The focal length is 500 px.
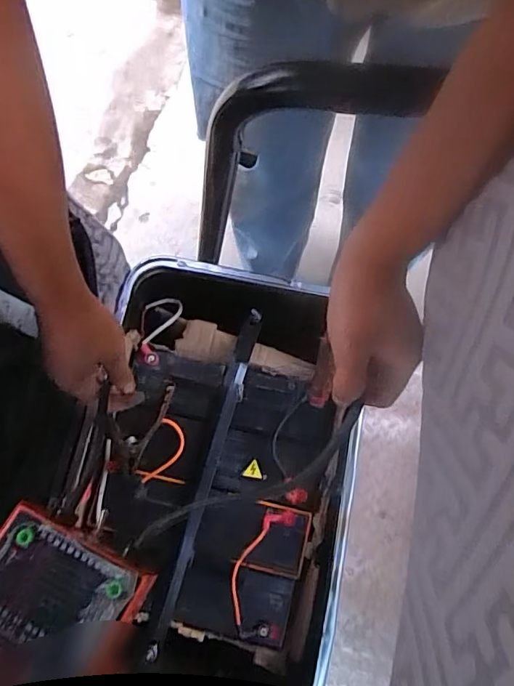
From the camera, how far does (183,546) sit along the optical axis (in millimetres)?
587

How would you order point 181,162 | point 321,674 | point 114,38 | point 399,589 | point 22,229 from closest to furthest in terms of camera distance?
point 22,229 → point 321,674 → point 399,589 → point 181,162 → point 114,38

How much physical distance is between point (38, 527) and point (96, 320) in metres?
0.16

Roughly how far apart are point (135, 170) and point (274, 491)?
3.296 ft

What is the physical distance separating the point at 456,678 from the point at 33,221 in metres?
0.37

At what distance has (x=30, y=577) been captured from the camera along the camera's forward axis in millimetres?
335

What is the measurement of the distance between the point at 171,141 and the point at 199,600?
1.13 metres

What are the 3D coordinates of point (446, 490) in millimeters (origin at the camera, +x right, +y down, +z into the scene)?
(108, 84, 288)

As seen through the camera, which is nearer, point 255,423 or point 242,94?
point 242,94

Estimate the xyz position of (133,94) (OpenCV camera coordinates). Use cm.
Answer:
(-33.6, -67.6, 137.0)

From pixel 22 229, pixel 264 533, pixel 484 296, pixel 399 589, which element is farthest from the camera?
pixel 399 589

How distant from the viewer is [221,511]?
598 millimetres

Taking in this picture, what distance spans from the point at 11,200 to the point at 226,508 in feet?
1.34

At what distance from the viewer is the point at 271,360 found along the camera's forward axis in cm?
68.2

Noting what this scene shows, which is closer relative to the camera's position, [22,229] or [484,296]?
[484,296]

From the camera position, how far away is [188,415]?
2.113ft

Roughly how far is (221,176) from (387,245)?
9.95 inches

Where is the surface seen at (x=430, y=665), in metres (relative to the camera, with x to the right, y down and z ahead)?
(0.090, 0.167, 0.261)

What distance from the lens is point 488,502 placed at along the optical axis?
24.5cm

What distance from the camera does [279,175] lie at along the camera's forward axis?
727mm

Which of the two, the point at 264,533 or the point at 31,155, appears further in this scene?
the point at 264,533

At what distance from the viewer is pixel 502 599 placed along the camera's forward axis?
0.22 metres

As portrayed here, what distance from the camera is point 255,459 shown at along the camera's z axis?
621mm
